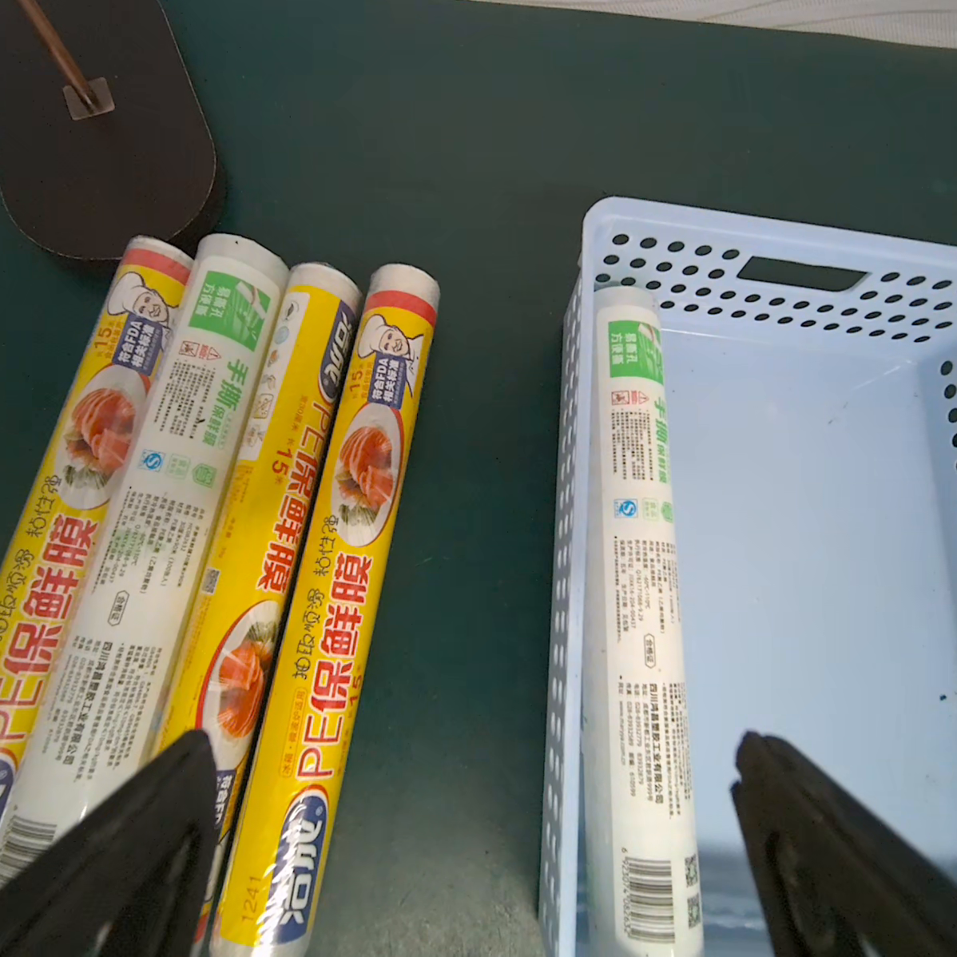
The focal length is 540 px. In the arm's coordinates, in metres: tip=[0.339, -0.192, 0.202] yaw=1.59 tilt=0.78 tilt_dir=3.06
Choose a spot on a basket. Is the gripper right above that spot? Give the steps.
Basket: at (915, 629)
Spot straight below the gripper: (451, 689)
Error right in the picture ≈ 0.259 m
Error up in the picture ≈ 0.027 m
Picture right, in the arm's axes = (cos(yaw), sin(yaw)) = (cos(1.59), sin(1.59)) = (-0.019, 1.000)
Picture up, in the arm's axes = (-sin(yaw), cos(yaw)) = (-1.000, -0.019)
Move = error right · picture right + error up · picture up = 0.259 · (-0.019, 1.000) + 0.027 · (-1.000, -0.019) = (-0.032, 0.258) m
New position = tip + move = (0.339, -0.192) + (-0.032, 0.258) = (0.307, 0.066) m
Distance to move = √((-0.032)² + 0.258²) = 0.260 m
Lined up (within 0.02 m)? 0.260 ≥ 0.02, so no
